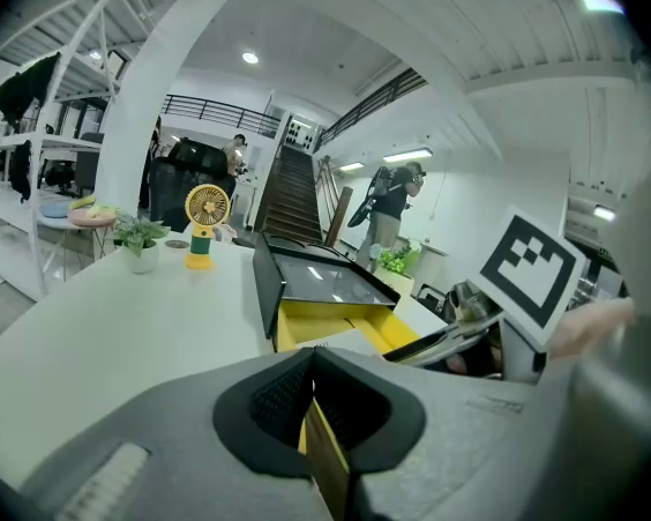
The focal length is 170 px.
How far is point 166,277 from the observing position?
0.211 m

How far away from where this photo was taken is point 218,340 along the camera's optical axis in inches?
6.38

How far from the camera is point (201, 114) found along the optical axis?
408.5cm

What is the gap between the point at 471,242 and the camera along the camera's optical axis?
2.192m

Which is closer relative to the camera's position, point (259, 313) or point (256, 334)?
point (256, 334)

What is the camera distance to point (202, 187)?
243mm

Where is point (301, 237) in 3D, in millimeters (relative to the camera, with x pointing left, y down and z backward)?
(459, -452, -3347)

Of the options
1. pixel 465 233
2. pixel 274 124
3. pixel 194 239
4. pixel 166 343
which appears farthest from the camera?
pixel 274 124

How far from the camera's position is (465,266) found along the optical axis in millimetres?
2225

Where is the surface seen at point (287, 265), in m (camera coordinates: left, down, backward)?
(0.061, 0.007, -0.277)

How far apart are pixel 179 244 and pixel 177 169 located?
0.772 meters

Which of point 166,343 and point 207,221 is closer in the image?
point 166,343

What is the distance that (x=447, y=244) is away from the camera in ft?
8.383

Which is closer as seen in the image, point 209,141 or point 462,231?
point 462,231

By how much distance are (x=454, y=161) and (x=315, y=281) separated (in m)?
3.671

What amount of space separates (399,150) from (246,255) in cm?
417.5

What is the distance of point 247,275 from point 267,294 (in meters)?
0.133

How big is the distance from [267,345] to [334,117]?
819.9cm

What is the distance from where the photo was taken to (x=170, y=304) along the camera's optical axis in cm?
17.0

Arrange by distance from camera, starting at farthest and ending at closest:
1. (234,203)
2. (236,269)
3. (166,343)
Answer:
(234,203) → (236,269) → (166,343)

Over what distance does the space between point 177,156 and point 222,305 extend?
3.368 feet

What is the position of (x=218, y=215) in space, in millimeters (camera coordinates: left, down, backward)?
(196, -84, -284)

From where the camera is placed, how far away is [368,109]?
3166 millimetres
